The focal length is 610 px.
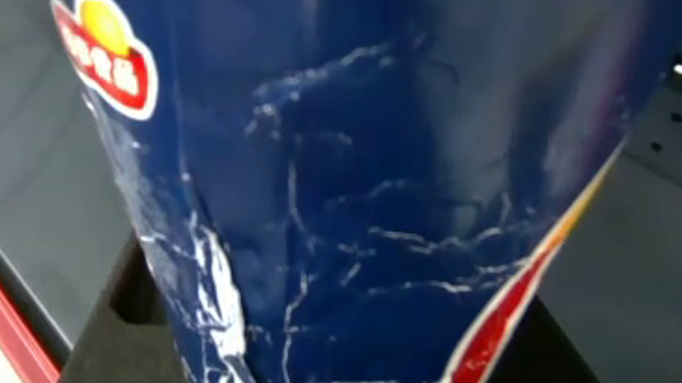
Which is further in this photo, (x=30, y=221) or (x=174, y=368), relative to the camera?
(x=30, y=221)

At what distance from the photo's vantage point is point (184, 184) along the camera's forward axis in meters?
0.055

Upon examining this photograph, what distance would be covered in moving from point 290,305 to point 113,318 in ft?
0.115

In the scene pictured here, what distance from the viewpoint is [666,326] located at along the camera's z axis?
333 mm

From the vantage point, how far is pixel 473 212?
2.25 inches

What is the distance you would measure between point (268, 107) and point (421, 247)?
2.0 cm

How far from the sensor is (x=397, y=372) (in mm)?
68

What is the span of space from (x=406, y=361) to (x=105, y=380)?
38 mm

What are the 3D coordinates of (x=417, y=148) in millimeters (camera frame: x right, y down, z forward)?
(6, -4, 52)

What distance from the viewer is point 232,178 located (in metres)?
0.053

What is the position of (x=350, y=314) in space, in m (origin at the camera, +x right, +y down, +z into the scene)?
(0.001, 0.012, 0.062)

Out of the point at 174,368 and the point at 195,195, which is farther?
the point at 174,368

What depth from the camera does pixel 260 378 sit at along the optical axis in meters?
0.067

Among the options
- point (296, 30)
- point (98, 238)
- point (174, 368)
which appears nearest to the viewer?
point (296, 30)

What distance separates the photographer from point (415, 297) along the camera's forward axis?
0.062 meters

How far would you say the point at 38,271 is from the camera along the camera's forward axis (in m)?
0.317

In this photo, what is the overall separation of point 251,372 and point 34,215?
0.319m

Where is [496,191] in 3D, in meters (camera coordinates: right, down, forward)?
(0.013, 0.000, 0.056)

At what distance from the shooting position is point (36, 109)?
1.256 feet

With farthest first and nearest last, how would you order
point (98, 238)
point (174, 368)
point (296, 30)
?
point (98, 238), point (174, 368), point (296, 30)

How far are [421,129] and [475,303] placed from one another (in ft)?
0.073

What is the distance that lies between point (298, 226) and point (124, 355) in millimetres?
39

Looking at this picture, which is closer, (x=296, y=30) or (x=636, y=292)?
(x=296, y=30)
